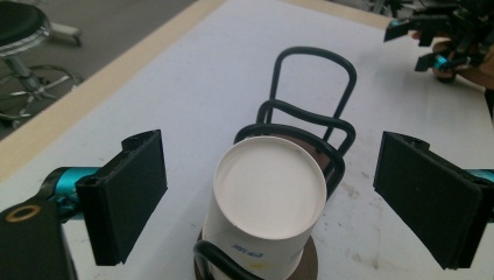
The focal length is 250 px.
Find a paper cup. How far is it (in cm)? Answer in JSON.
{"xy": [268, 201], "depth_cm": 12.0}
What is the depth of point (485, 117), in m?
0.375
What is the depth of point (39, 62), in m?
1.326
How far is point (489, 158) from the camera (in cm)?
32.5
